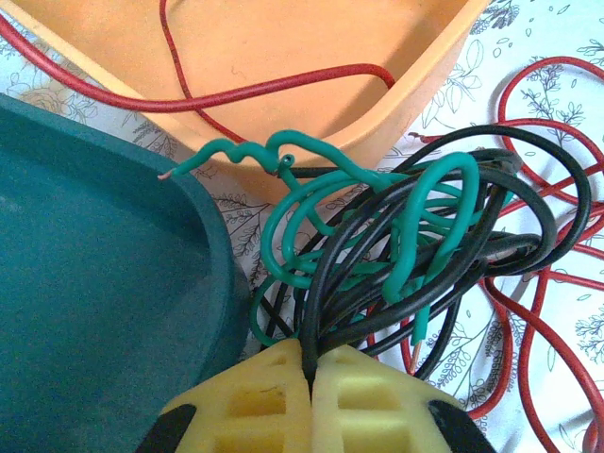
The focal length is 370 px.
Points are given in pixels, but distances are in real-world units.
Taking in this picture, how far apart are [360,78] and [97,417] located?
20.4 centimetres

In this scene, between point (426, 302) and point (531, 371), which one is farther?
point (531, 371)

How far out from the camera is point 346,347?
3.39 inches

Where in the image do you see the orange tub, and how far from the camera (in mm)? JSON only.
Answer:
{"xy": [311, 57], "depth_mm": 207}

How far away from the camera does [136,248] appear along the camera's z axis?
0.180 metres

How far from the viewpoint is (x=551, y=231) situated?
0.092 m

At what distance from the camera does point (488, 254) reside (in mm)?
93

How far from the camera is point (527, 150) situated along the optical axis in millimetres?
172

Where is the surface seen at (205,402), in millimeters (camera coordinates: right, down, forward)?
(-18, 31, 65)

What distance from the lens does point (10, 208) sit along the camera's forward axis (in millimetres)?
200

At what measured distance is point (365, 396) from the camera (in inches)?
2.87

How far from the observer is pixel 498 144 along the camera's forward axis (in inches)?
6.88

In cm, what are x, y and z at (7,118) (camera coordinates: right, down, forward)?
(-12.1, -4.4, 14.8)

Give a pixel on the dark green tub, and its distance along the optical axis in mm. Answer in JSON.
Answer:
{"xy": [95, 284], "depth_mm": 177}

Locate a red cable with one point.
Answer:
(542, 327)

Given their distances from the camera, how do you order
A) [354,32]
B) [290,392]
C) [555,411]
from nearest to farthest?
[290,392], [555,411], [354,32]

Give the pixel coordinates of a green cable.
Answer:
[420, 237]

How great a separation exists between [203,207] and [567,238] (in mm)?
106

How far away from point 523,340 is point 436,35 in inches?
6.29

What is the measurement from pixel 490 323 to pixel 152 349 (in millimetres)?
144

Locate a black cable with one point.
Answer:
[557, 180]

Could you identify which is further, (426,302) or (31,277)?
(31,277)

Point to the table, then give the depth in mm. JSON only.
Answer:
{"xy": [543, 26], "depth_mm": 195}
